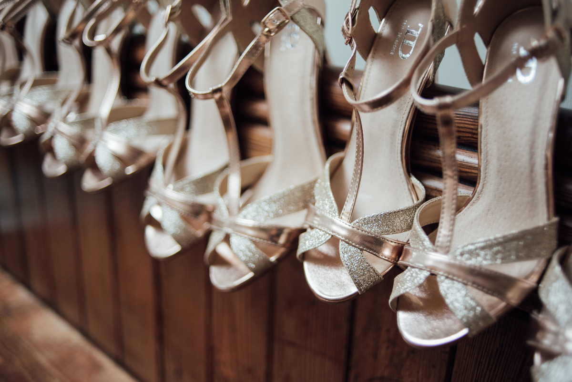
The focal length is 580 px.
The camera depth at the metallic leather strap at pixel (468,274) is 31.0 cm.
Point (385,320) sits 43.8 cm from the camera.
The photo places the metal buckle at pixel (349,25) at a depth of 35.3 cm.
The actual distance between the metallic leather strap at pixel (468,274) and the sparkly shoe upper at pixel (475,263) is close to 0.7 cm.
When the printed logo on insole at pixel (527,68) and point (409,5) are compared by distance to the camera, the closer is the printed logo on insole at pixel (527,68).
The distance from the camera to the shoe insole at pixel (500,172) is 34.3 cm.
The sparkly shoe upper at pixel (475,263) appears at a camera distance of 31.1 cm.
